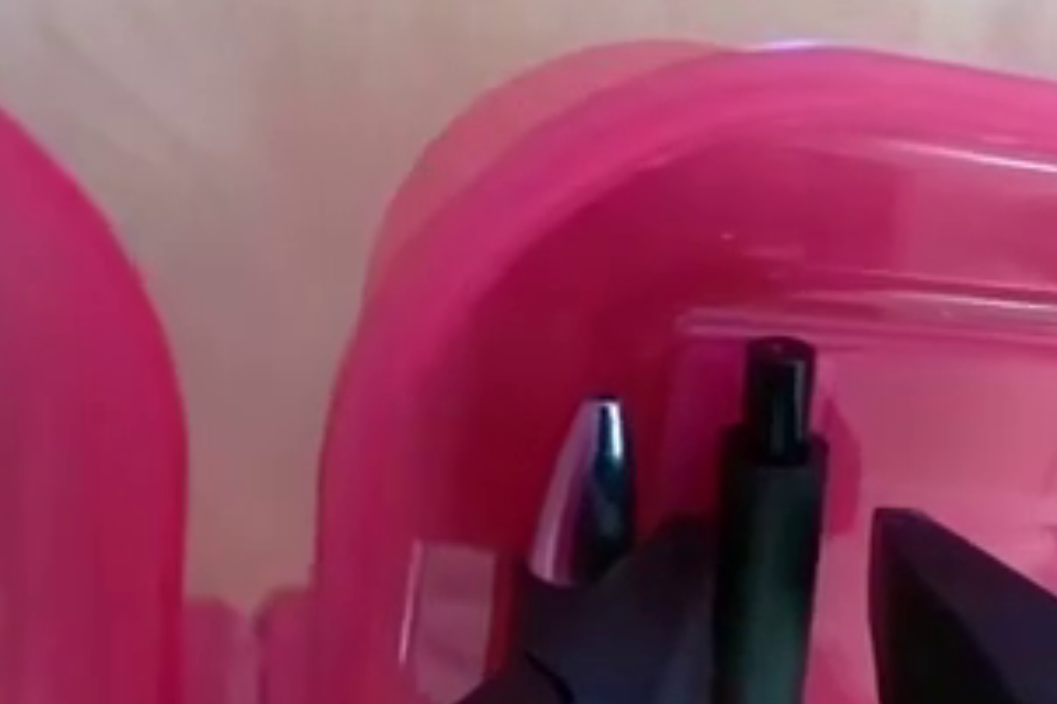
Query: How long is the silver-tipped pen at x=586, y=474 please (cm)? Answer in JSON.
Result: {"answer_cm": 1.6}
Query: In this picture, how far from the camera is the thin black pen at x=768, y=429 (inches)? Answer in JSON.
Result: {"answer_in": 4.0}
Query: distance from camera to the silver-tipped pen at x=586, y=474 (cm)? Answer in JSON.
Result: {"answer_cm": 10.2}
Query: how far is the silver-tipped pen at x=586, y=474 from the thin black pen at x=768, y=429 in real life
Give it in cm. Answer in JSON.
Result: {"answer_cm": 1.7}
